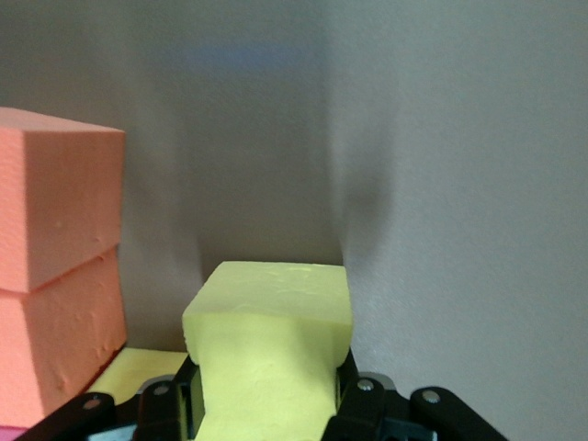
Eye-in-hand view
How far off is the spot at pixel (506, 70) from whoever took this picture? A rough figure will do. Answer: The camera is 154 millimeters from the spot at pixel (506, 70).
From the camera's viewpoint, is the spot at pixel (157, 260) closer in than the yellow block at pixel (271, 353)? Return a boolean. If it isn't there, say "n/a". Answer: false
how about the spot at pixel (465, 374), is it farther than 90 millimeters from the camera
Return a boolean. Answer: true
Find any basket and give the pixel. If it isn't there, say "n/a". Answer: n/a
